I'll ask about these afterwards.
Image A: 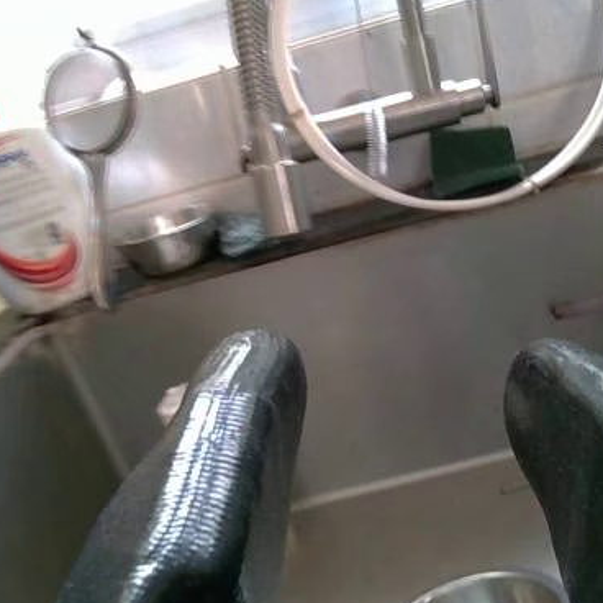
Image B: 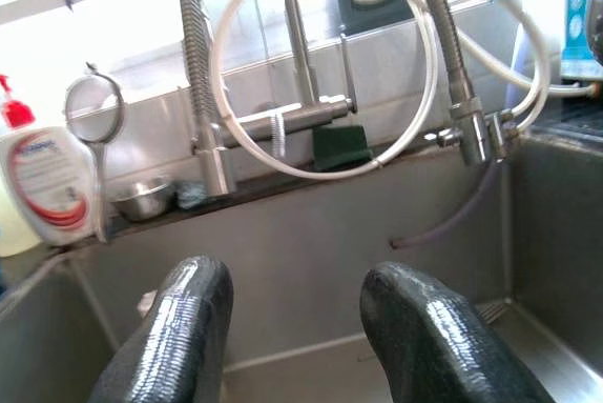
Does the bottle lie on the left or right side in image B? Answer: left
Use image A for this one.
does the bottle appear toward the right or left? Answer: left
